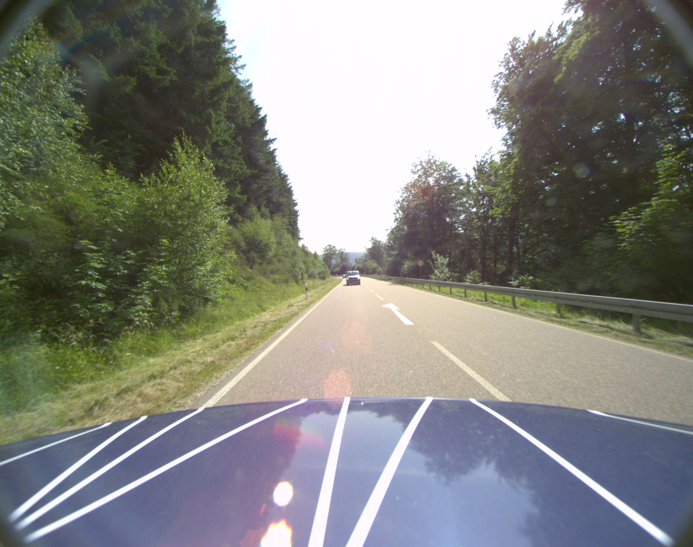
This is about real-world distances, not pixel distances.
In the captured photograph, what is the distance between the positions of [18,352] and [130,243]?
3432 millimetres

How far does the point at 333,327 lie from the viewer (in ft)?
25.1

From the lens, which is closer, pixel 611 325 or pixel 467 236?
pixel 611 325

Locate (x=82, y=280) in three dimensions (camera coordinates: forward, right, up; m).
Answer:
(5.86, -6.40, -0.10)

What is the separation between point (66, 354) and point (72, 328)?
0.60m

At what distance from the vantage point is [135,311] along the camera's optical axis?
20.6ft

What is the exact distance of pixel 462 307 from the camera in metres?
10.4

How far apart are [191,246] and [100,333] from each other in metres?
4.32

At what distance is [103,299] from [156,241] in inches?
101

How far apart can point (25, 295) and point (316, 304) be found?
33.1 ft

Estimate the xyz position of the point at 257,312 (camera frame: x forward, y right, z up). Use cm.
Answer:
(1086, -402, -162)

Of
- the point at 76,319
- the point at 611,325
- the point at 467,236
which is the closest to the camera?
the point at 76,319

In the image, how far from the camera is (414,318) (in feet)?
28.1

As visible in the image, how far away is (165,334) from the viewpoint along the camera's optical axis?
687cm

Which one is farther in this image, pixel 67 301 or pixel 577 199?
pixel 577 199

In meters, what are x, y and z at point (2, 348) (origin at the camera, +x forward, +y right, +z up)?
(4.05, -5.75, -1.20)

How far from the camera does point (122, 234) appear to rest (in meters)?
6.73

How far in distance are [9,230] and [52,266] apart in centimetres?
100

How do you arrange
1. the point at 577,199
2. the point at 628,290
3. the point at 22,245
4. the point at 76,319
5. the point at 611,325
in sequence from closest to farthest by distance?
the point at 76,319 < the point at 22,245 < the point at 611,325 < the point at 628,290 < the point at 577,199

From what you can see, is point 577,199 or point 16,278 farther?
point 577,199

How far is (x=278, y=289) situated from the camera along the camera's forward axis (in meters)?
17.8

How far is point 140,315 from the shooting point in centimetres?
592

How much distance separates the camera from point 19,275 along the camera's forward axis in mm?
5230
